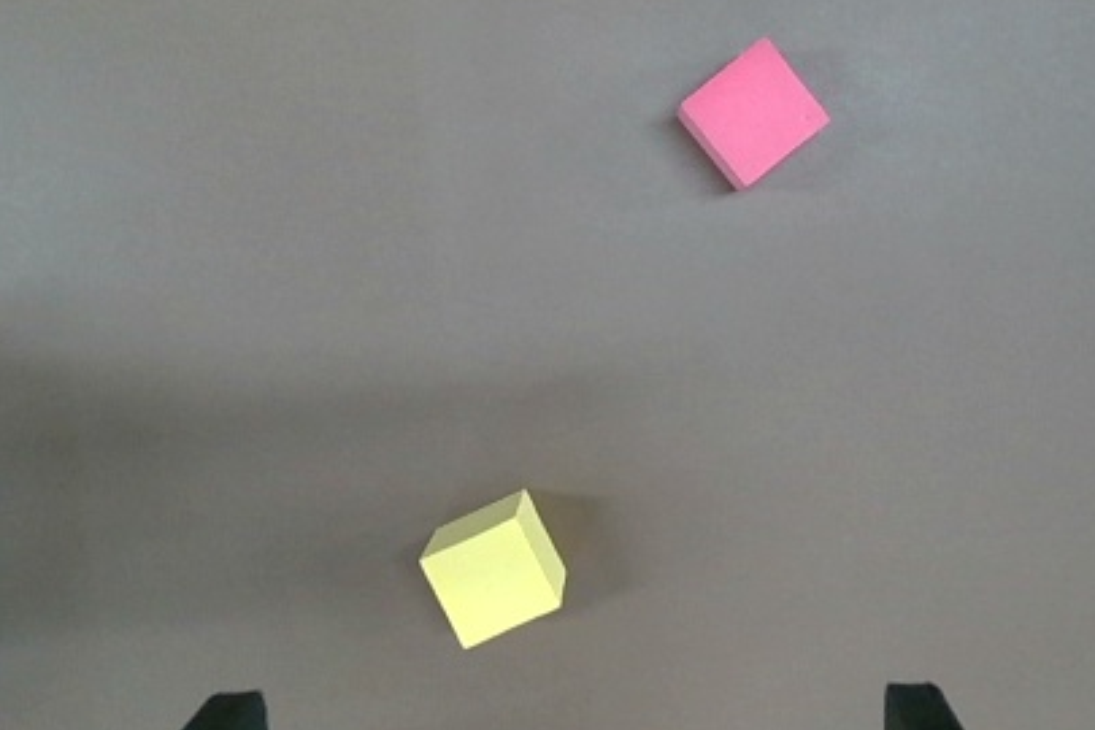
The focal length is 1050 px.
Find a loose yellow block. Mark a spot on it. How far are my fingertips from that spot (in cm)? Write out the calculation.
Where the fingertips would meet: at (578, 706), depth ≈ 16.4 cm
Loose yellow block: at (496, 569), depth ≈ 59.8 cm
Ahead = object depth - fingertip depth = 59.8 - 16.4 = 43.4 cm
Right of the fingertips ≈ -7.6 cm
Down from the fingertips ≈ 7.9 cm
Distance = √(ahead² + right² + down²) = √(43.4² + (-7.6)² + 7.9²) = 44.8 cm
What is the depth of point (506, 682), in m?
0.666
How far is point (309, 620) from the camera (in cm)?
66.2
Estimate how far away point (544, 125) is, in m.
0.628
